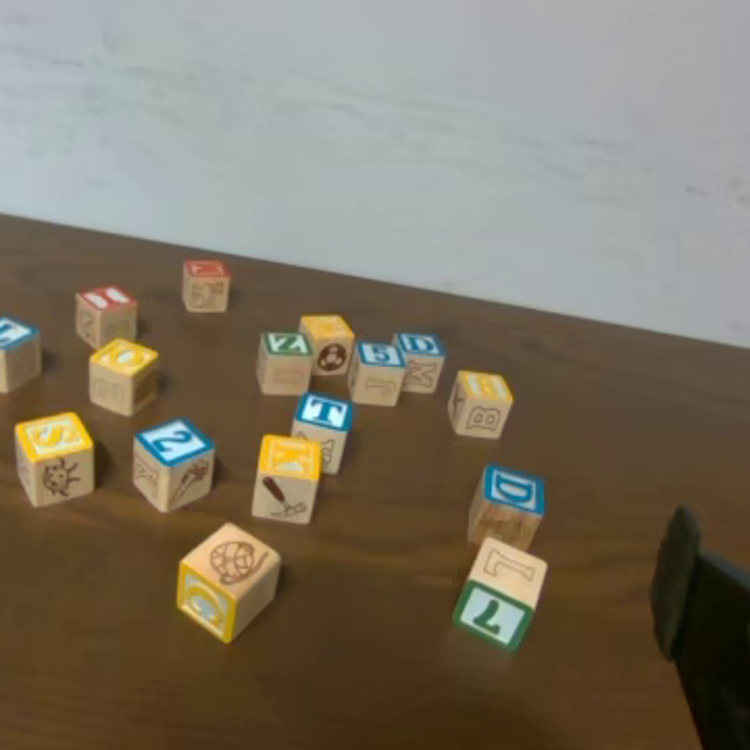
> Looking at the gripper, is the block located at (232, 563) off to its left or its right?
Left
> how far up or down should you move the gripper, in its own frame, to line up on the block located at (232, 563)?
0.113 meters down
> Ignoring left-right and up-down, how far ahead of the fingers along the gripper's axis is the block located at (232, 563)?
0.145 meters
